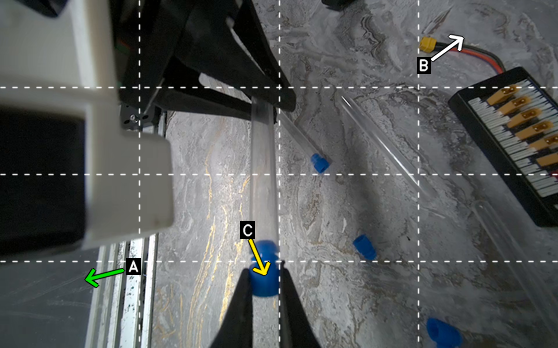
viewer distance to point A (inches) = 10.4
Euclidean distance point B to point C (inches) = 14.1
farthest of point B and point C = point B
